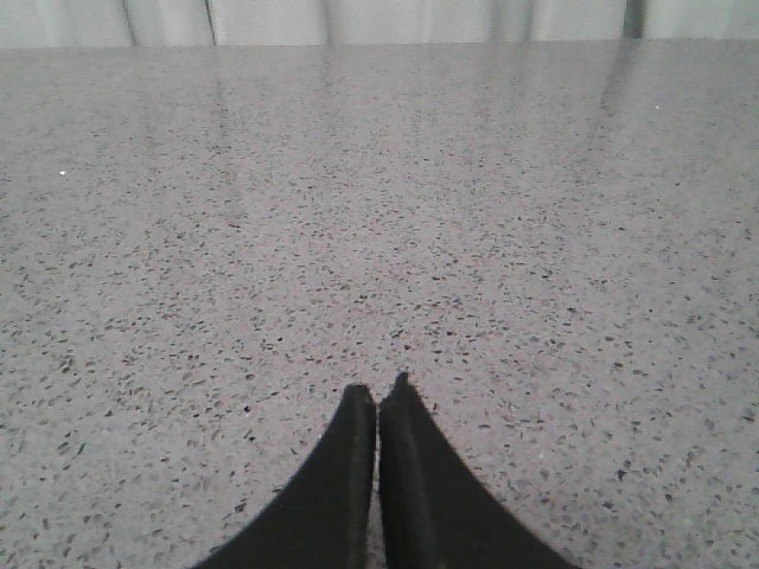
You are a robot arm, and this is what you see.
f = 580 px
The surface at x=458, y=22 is 0.7 inches above the counter.
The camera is 5.5 inches above the counter.
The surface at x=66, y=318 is 0.0 inches above the counter.
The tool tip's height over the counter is 1.8 inches.
